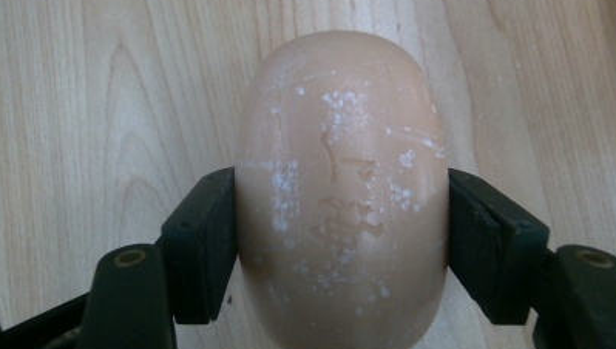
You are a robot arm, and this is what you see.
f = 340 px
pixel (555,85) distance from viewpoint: 109mm
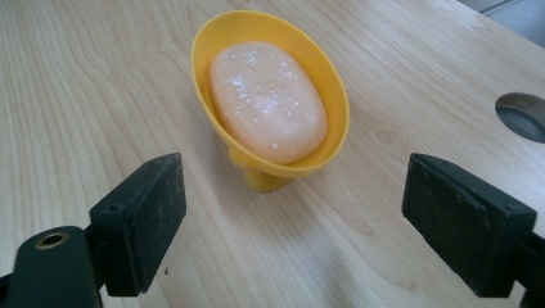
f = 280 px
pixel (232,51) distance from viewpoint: 168mm
